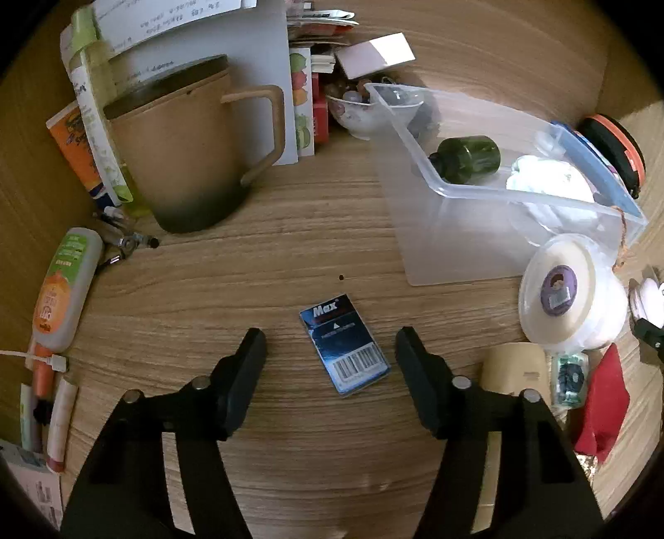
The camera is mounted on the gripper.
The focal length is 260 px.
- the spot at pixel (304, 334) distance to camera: 12.6 centimeters.
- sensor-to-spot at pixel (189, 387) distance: 6.9 centimeters.
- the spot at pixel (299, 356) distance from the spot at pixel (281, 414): 3.0 centimeters.
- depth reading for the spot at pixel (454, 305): 13.4 centimeters.
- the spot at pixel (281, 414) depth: 10.2 centimeters.
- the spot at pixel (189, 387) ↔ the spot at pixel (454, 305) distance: 13.6 centimeters.
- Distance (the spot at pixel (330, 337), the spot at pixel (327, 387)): 2.4 centimeters.
